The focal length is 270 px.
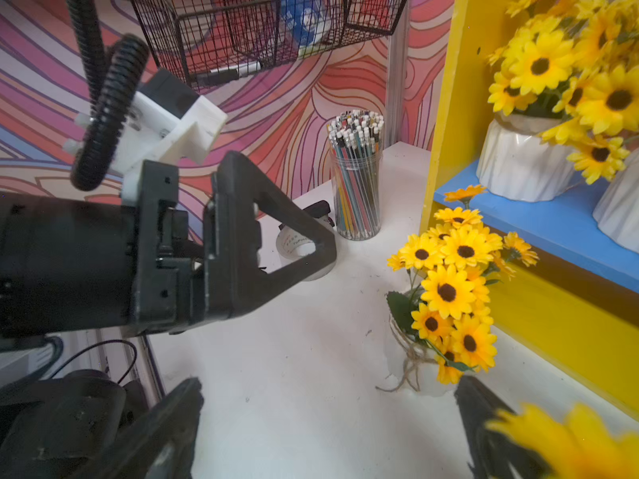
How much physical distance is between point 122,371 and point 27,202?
33.4 cm

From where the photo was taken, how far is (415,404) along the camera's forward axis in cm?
29.3

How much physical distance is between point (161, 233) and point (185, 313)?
1.62 inches

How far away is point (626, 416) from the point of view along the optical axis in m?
0.258

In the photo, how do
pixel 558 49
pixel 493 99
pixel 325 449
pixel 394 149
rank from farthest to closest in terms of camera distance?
pixel 394 149
pixel 325 449
pixel 493 99
pixel 558 49

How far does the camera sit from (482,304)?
0.216 metres

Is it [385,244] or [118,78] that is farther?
[385,244]

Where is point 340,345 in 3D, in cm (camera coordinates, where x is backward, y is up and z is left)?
(-35.3, -13.0, -2.8)

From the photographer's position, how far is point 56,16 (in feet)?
1.058

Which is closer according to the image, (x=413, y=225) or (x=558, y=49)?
(x=558, y=49)

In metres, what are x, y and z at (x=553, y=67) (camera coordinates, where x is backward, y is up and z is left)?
(-0.195, 0.122, -0.178)

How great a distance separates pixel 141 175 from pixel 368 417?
29.9cm

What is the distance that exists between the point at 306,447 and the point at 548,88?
1.218ft

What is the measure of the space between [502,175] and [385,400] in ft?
0.868

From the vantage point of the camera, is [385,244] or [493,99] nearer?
[493,99]

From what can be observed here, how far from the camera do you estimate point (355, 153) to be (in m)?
0.385

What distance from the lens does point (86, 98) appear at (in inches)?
14.54

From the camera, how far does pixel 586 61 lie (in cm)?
18.8

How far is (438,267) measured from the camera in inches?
8.10

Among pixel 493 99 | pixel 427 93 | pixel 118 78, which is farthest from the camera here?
pixel 427 93

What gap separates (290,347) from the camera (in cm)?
35.9

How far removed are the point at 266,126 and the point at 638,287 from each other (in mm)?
550

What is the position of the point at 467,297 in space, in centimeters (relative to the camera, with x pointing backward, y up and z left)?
(-19.3, -4.0, -11.0)
